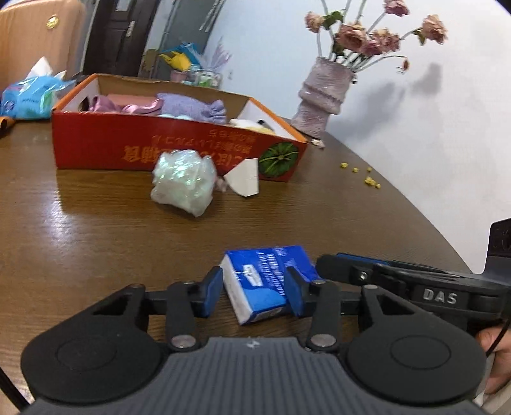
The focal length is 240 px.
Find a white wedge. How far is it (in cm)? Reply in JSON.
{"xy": [244, 180], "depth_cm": 28.1}
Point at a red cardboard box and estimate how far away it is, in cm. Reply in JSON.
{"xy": [181, 134], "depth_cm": 24.1}
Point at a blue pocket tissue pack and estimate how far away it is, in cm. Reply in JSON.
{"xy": [265, 280], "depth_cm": 16.3}
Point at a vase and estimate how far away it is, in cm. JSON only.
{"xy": [320, 102], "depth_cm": 60.2}
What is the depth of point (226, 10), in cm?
190.5
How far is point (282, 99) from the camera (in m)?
1.151
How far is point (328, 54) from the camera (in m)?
0.851
